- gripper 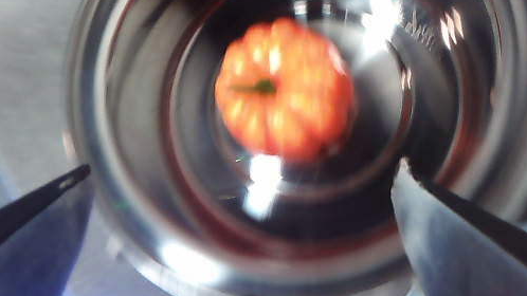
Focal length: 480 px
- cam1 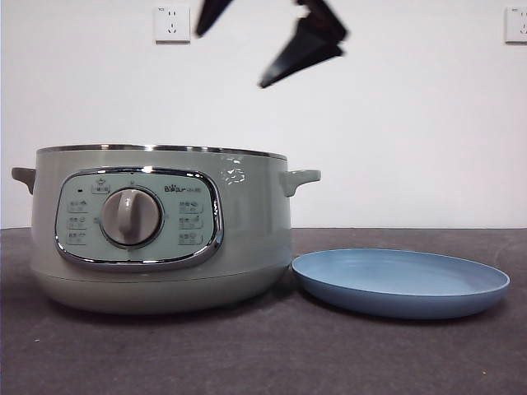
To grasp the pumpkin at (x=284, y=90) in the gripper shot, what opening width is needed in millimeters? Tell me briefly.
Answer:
Around 78 mm across.
